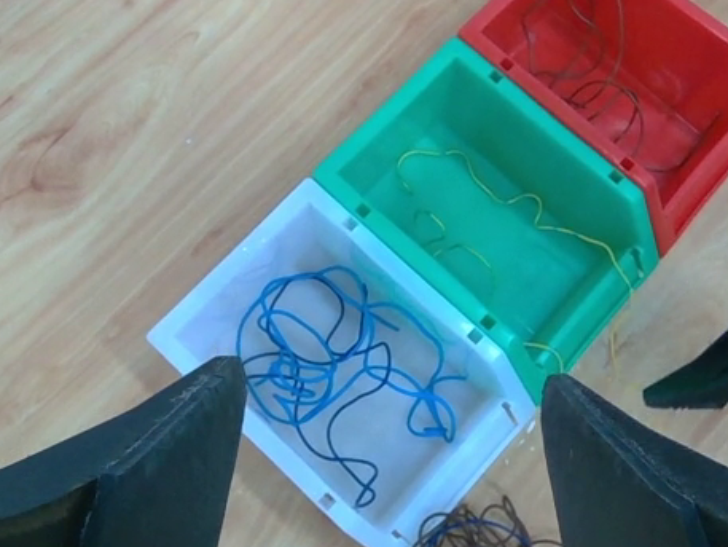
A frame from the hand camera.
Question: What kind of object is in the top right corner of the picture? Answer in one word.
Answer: Bin

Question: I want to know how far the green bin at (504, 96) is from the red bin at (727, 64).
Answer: 14.8 cm

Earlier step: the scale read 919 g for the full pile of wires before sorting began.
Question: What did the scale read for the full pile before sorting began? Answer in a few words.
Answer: 919 g

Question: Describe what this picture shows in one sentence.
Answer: A white, a green and a red bin sit joined in a row on a wood-grain surface, with blue, yellow and dark wires sorted into them and a tangle of wires at the bottom between two dark gripper fingers.

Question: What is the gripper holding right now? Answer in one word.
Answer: Nothing

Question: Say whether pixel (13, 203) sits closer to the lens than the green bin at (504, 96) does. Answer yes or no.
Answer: No

